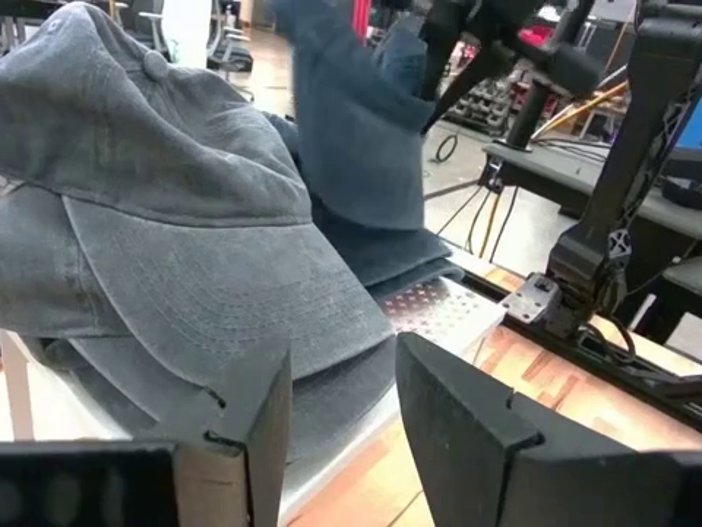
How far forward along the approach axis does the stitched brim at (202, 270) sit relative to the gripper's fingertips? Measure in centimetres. 9.8 centimetres.
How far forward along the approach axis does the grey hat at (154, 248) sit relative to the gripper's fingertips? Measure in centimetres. 9.0 centimetres.
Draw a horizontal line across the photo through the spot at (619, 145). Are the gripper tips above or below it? Below.
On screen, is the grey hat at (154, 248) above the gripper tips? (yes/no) Yes.
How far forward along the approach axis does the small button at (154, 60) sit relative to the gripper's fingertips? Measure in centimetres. 19.0 centimetres.
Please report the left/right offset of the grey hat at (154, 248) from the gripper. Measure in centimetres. Left: 7.2 centimetres.
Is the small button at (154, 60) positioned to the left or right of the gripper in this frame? Left.
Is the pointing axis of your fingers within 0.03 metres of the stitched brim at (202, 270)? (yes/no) No.
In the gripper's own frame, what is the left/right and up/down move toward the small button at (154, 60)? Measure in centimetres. Left: 9.4 centimetres, up: 7.4 centimetres.
